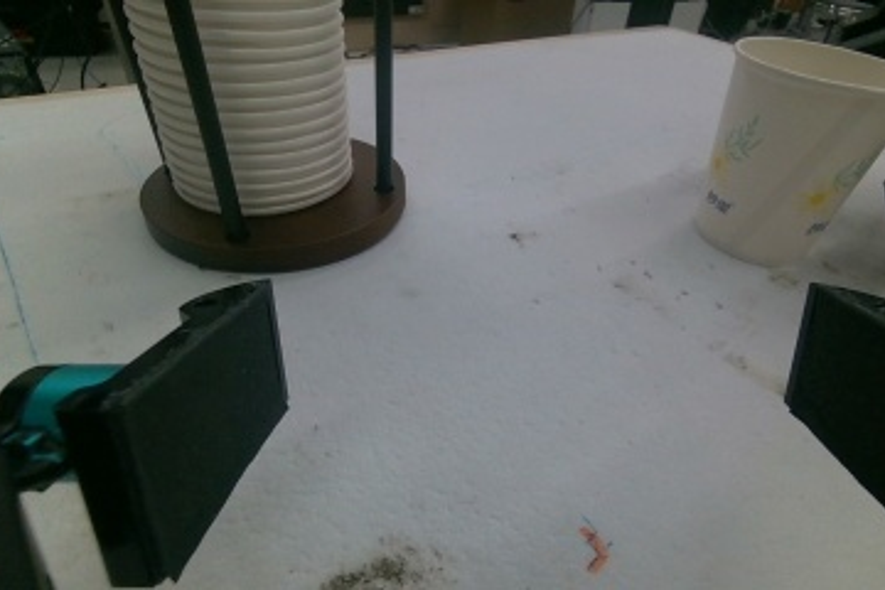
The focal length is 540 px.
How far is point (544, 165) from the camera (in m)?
0.296
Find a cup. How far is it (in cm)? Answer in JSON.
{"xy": [822, 102], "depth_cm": 18.8}
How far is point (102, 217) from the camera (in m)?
0.215
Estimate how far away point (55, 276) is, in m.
0.184
